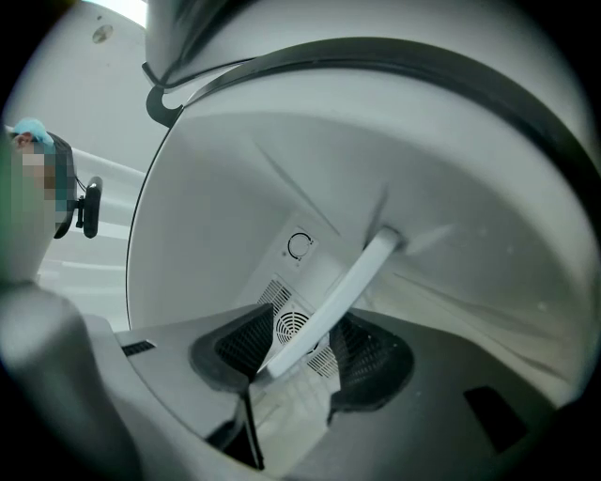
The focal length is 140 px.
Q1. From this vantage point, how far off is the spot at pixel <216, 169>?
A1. The depth is 0.118 metres.

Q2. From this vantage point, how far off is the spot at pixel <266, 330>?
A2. The depth is 0.070 metres.

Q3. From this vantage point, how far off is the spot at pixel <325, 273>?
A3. The depth is 0.210 metres.

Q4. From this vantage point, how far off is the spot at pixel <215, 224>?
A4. The depth is 0.152 metres.

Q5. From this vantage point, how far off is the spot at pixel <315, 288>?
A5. The depth is 0.213 metres.

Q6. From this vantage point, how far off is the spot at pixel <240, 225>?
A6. The depth is 0.181 metres.

